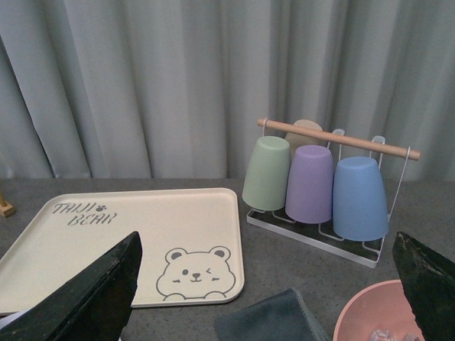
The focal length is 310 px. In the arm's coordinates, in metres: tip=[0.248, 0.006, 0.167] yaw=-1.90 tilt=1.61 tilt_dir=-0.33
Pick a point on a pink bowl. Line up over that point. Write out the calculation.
Pink bowl: at (371, 314)
Where the gripper would land: below the picture
Offset right in the picture: about 0.131 m
Offset up in the picture: about 0.141 m
Picture right, in the arm's axes = (cos(yaw), sin(yaw)) = (cos(-1.90), sin(-1.90)) = (-0.323, -0.946)
Picture up, in the arm's axes = (-sin(yaw), cos(yaw)) = (0.946, -0.323)
Move = offset right * picture right + offset up * picture up = 0.131 * (-0.323, -0.946) + 0.141 * (0.946, -0.323) = (0.091, -0.169) m
Target = tip + move = (0.248, 0.006) + (0.091, -0.169) = (0.339, -0.163) m
Length of the move = sqrt(0.091^2 + (-0.169)^2) = 0.192 m
Lined up before the move (within 0.02 m)? 0.192 >= 0.02, so no
